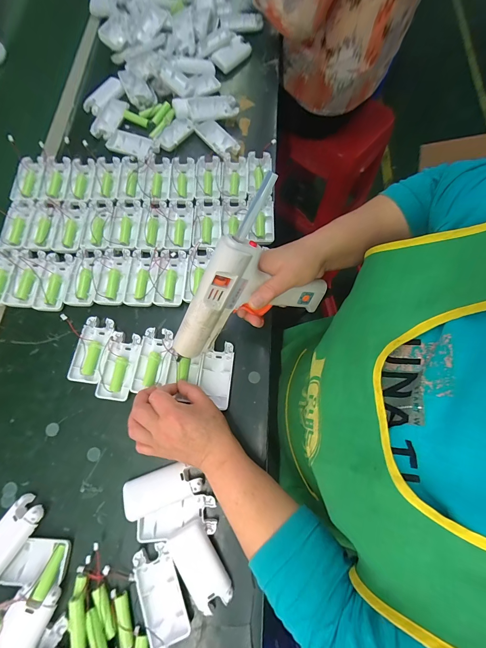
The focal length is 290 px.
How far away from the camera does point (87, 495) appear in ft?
1.234

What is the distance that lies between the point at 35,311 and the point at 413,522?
0.531 m

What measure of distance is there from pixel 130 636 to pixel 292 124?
1222 mm

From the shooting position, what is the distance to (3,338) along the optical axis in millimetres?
437

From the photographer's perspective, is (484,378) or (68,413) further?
(68,413)

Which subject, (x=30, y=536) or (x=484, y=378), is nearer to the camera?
(x=484, y=378)

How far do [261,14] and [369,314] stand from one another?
884 millimetres

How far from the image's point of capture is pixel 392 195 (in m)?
0.378

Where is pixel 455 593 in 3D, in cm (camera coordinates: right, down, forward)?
(13.3, 16.9, 18.2)

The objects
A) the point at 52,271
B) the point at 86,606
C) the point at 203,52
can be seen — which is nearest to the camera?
the point at 86,606

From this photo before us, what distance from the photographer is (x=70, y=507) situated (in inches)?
14.57

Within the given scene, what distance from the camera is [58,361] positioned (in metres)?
0.430

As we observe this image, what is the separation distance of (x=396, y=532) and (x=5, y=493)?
0.456 m

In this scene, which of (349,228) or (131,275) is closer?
(349,228)

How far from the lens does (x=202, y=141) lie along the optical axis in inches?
22.49

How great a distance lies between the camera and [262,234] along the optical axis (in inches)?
19.64

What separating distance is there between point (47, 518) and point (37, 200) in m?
0.496

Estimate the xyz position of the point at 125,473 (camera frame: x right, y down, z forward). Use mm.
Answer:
(-157, 200, 388)

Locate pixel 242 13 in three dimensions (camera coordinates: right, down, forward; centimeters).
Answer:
(-0.1, -80.3, 74.8)

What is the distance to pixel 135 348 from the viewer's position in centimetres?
43.2

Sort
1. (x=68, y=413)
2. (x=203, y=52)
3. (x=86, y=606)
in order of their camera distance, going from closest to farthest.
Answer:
(x=86, y=606)
(x=68, y=413)
(x=203, y=52)

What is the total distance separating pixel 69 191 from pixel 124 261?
17.3cm

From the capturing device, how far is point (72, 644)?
315 millimetres
